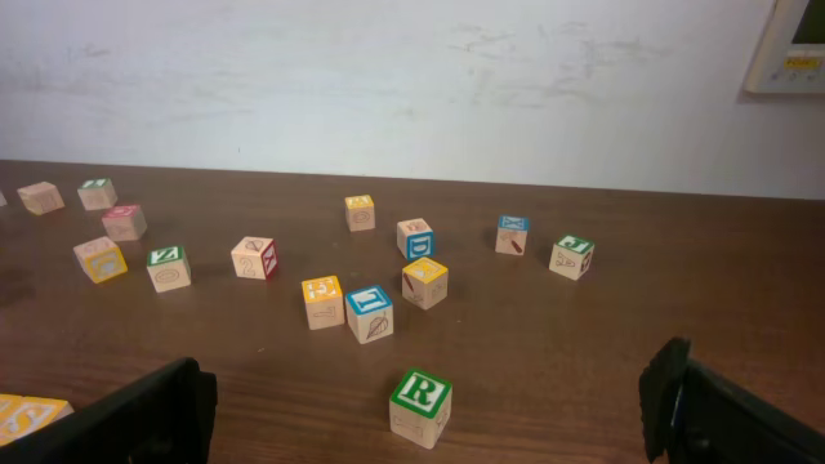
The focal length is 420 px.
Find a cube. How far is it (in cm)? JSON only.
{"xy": [368, 302], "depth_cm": 33.5}
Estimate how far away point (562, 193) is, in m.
0.59
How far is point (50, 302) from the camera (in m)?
0.38
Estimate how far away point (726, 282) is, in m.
0.41
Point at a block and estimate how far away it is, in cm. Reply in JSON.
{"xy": [422, 395], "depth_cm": 25.8}
